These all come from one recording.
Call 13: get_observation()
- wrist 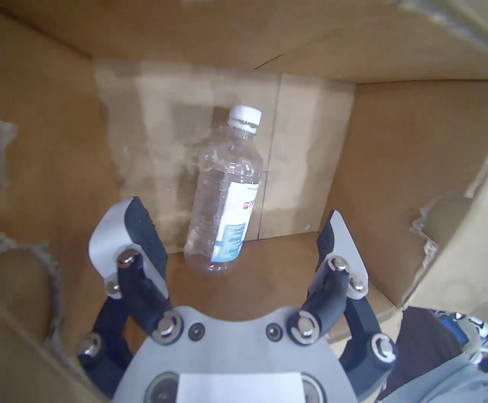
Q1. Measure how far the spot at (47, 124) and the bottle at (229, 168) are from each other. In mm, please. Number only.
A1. 118

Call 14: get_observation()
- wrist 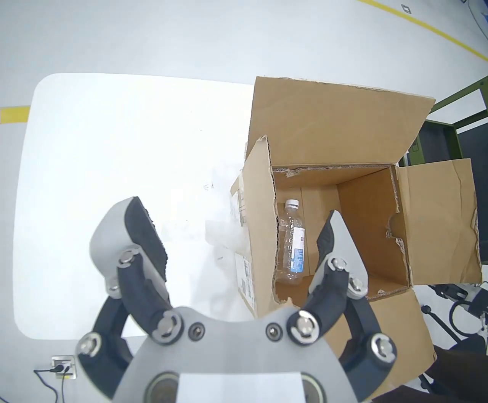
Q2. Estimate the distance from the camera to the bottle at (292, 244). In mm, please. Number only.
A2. 385

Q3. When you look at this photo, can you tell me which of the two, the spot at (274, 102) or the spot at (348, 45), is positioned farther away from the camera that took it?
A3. spot at (348, 45)

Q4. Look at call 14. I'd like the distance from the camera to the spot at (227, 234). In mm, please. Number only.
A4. 419

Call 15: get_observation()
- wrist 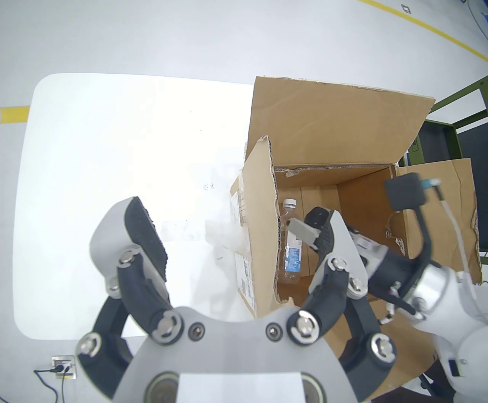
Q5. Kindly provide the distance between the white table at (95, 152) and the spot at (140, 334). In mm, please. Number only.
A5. 402

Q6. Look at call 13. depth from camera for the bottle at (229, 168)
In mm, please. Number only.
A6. 162

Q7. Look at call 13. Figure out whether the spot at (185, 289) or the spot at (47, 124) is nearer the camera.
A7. spot at (47, 124)

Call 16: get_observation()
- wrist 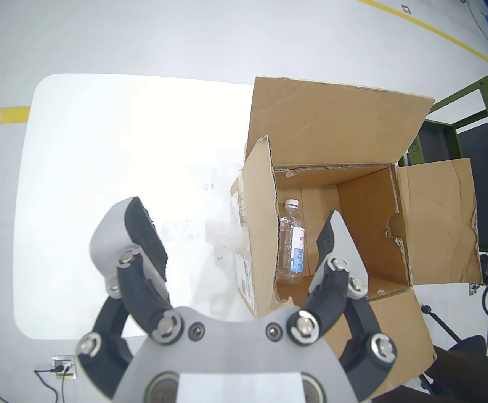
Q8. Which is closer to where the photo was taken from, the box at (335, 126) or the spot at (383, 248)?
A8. box at (335, 126)

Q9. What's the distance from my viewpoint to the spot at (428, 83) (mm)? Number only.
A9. 1609

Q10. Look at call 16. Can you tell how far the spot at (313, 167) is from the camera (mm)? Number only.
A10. 315

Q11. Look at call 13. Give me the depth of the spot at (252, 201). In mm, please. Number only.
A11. 185

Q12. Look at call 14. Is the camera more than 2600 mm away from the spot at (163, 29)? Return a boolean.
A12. false

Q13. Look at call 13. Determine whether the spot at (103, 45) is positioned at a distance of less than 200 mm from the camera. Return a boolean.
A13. true

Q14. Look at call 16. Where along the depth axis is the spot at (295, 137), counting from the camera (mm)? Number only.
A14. 265

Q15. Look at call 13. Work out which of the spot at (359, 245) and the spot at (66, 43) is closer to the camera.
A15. spot at (66, 43)

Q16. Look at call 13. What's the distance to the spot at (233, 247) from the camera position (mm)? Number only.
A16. 195

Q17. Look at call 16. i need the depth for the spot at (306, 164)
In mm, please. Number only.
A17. 305

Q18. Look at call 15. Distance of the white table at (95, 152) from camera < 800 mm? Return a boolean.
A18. true

